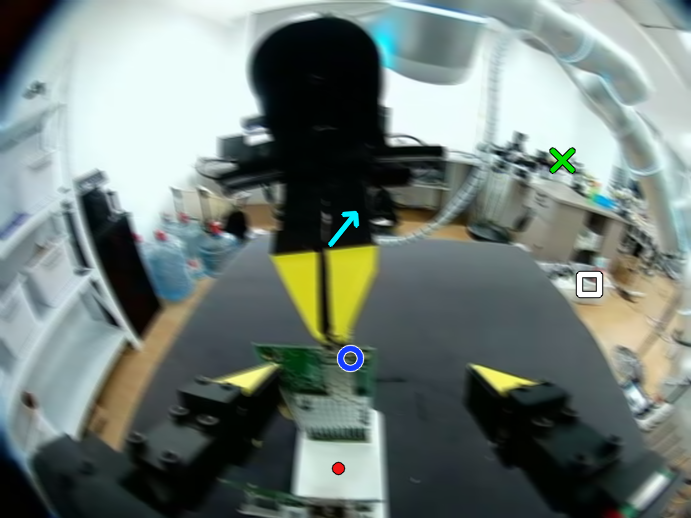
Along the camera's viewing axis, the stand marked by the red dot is 0.175 metres out.
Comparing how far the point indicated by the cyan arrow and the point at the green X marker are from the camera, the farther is the point at the green X marker.
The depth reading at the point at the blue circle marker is 0.129 metres.
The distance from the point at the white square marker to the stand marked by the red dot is 2.109 metres.
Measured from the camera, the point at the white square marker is 1.259 metres away.
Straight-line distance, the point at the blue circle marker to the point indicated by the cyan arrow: 0.076 metres.
